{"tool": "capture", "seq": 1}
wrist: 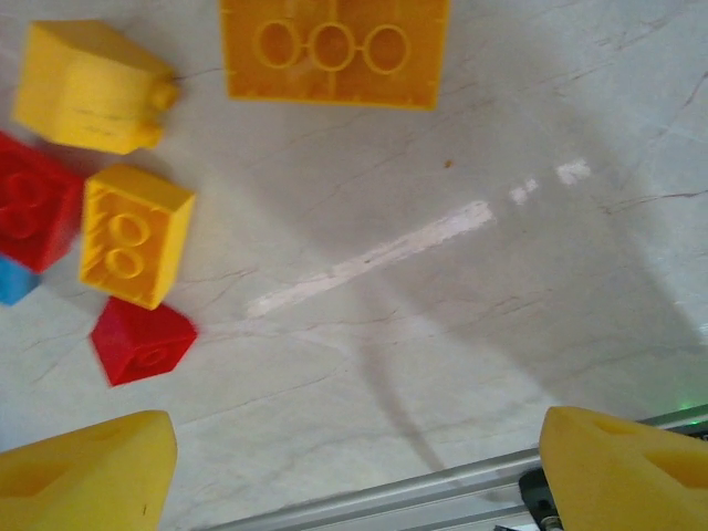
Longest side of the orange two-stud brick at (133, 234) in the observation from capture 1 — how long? 0.052 m
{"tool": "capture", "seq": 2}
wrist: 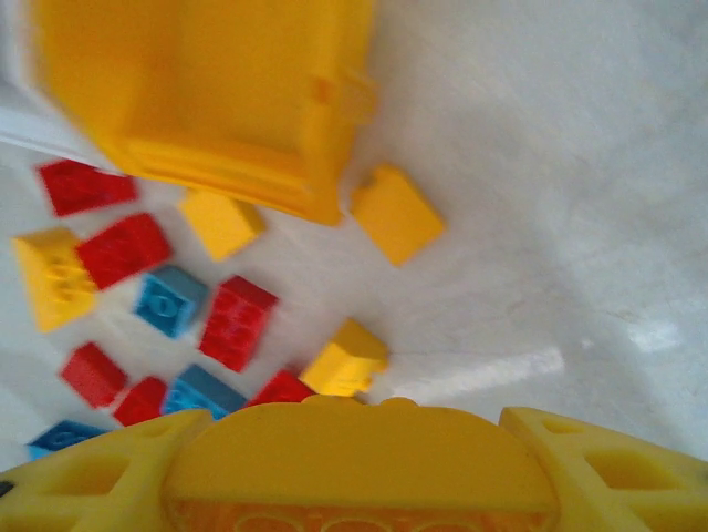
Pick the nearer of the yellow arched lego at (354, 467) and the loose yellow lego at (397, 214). the yellow arched lego
